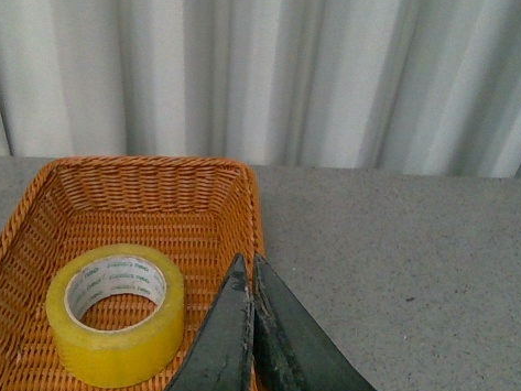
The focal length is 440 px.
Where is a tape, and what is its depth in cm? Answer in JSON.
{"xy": [118, 358], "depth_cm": 31.7}
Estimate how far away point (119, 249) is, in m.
0.39
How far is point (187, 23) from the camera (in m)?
0.54
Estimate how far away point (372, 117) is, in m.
0.60
